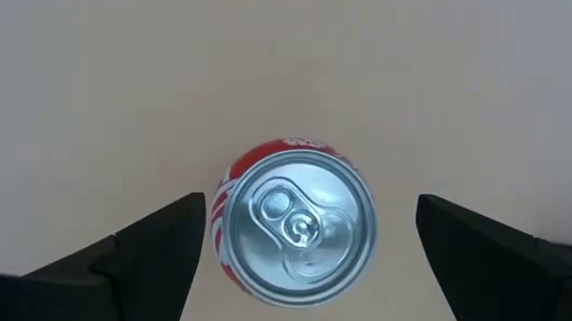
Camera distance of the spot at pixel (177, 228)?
8.3 centimetres

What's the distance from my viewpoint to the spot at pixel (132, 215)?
18.5 centimetres

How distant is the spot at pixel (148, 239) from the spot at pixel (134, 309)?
1.4 centimetres

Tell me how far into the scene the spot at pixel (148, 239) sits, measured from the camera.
7.2 centimetres

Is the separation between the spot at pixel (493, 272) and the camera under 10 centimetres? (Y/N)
Y

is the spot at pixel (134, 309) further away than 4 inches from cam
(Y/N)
N

